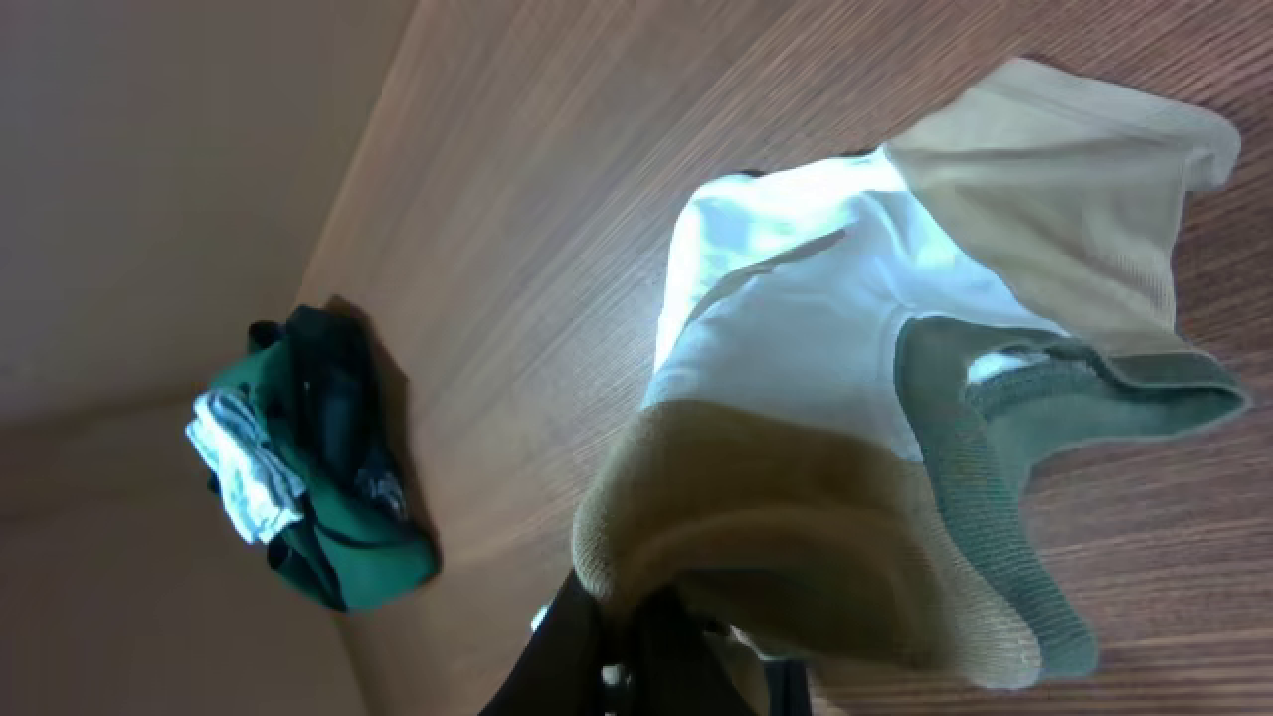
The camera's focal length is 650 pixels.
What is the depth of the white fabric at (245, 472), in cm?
59.9
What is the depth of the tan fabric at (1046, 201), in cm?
20.2
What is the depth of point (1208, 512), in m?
0.20
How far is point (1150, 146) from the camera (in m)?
0.19
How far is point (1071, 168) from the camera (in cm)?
20.1
